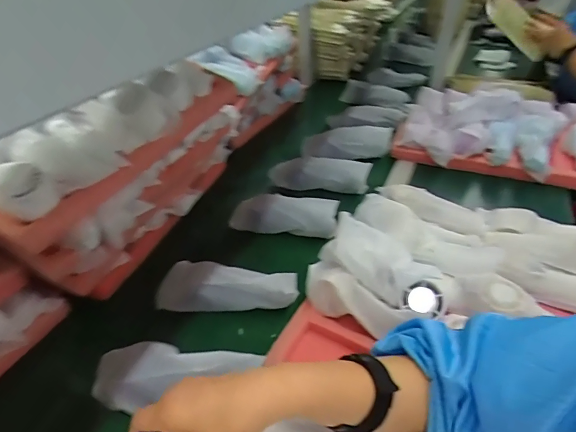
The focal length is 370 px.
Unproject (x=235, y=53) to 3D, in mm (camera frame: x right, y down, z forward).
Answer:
(-133, -417, 956)

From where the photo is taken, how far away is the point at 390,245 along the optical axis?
0.497 m

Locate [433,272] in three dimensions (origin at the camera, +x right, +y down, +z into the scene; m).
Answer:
(0.173, 0.068, 0.446)

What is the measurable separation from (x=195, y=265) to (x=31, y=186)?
23.8cm

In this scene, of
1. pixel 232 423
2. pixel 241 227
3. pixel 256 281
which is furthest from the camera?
pixel 241 227

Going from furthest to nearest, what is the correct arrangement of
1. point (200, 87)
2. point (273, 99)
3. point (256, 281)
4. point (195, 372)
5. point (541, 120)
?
point (273, 99) > point (541, 120) > point (200, 87) > point (256, 281) > point (195, 372)

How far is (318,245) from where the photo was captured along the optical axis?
68.9cm

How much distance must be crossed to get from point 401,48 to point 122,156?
125.5 centimetres

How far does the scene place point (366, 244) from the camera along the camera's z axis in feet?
1.629

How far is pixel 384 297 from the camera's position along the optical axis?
47.5 cm

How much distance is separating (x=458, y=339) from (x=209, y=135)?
1.700 feet

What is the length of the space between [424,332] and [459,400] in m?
0.066

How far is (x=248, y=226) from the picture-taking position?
677 mm

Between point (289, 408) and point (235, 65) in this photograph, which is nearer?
point (289, 408)

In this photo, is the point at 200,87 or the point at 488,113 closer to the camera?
the point at 200,87

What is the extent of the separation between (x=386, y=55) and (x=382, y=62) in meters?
0.038

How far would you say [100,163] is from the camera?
477 millimetres

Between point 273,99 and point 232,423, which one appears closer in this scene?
point 232,423

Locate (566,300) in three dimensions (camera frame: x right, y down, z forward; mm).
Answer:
(358, 108, 479)

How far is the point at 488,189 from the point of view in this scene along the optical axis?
81.9 centimetres

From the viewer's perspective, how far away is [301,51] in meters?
1.201

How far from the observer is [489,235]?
56.2 centimetres

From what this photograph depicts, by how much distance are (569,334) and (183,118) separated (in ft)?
1.811
